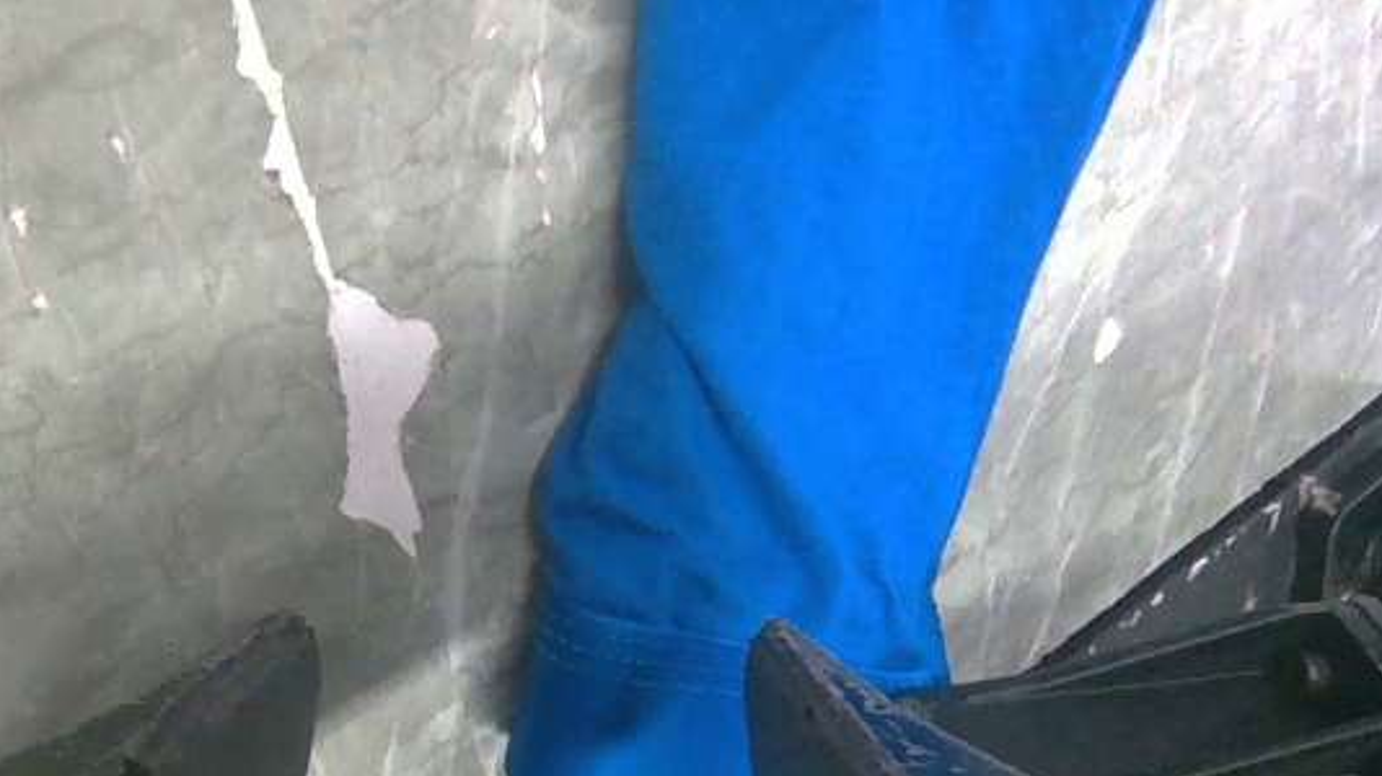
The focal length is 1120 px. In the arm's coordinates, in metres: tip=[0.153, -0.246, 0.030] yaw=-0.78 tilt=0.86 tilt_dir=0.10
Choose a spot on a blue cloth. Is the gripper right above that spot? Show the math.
Blue cloth: at (891, 29)
Spot straight below the gripper: (445, 588)
Error right in the image ≈ 0.053 m
Error up in the image ≈ 0.079 m
Image right, in the arm's axes = (cos(yaw), sin(yaw)) = (cos(-0.78), sin(-0.78)) = (0.711, -0.703)
Image up, in the arm's axes = (-sin(yaw), cos(yaw)) = (0.703, 0.711)
Move = error right × image right + error up × image up = 0.053 × (0.711, -0.703) + 0.079 × (0.703, 0.711) = (0.093, 0.019) m
New position = tip + move = (0.153, -0.246) + (0.093, 0.019) = (0.246, -0.227) m
Length of the move = √(0.093² + 0.019²) = 0.095 m
Lined up (within 0.02 m)? 0.095 ≥ 0.02, so no
